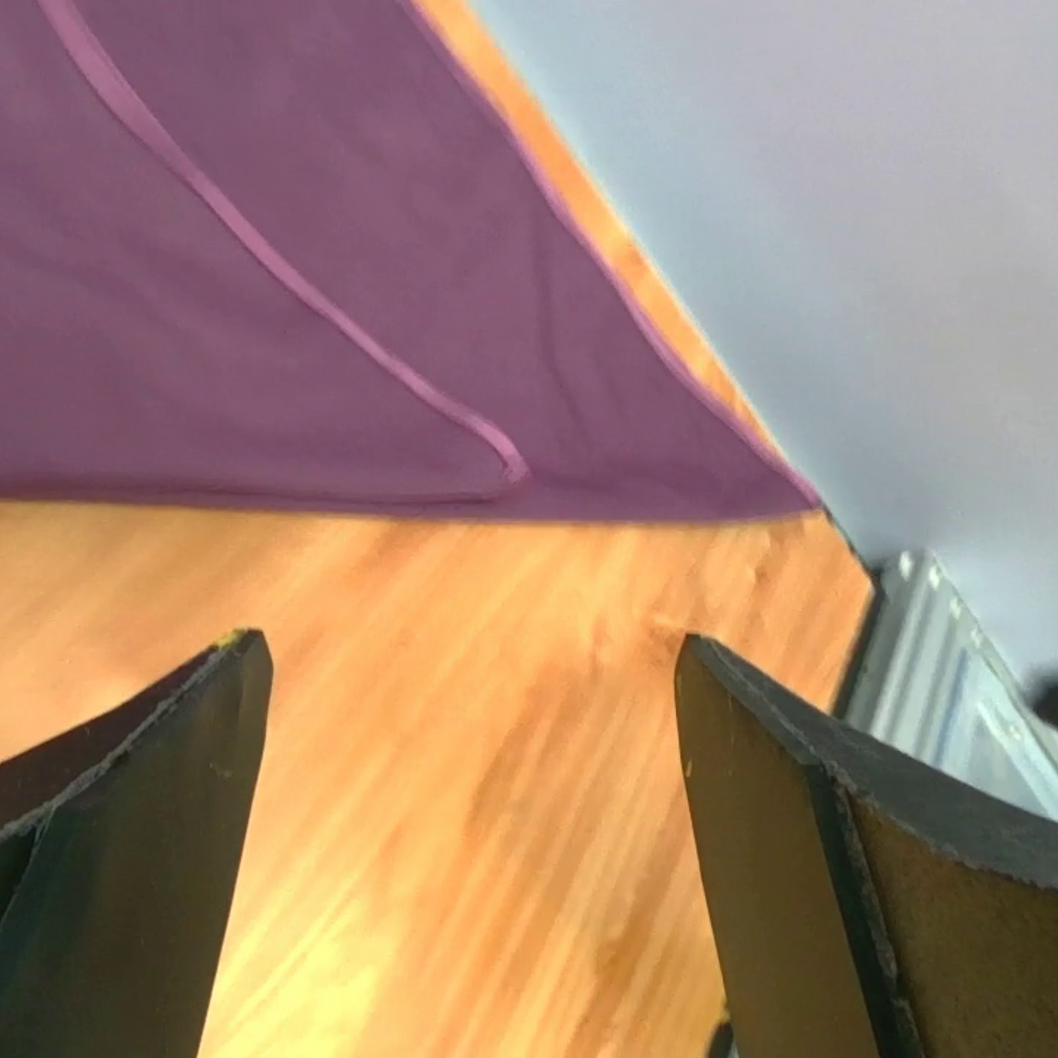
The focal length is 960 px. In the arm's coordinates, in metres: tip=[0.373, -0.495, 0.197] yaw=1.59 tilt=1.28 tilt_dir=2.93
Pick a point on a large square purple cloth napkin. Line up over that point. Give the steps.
Large square purple cloth napkin: pixel (257, 299)
Where the gripper would land: (117, 754)
Gap right in the picture ≈ 0.028 m
Gap up in the picture ≈ 0.164 m
Picture right, in the arm's axes = (cos(yaw), sin(yaw)) = (cos(1.59), sin(1.59)) = (-0.019, 1.000)
Picture up, in the arm's axes = (-sin(yaw), cos(yaw)) = (-1.000, -0.019)
Move = gap right * picture right + gap up * picture up = 0.028 * (-0.019, 1.000) + 0.164 * (-1.000, -0.019) = (-0.165, 0.025) m
New position = tip + move = (0.373, -0.495) + (-0.165, 0.025) = (0.208, -0.470) m
Length of the move = sqrt((-0.165)^2 + 0.025^2) = 0.167 m
Lined up before the move (within 0.02 m)? 0.167 >= 0.02, so no
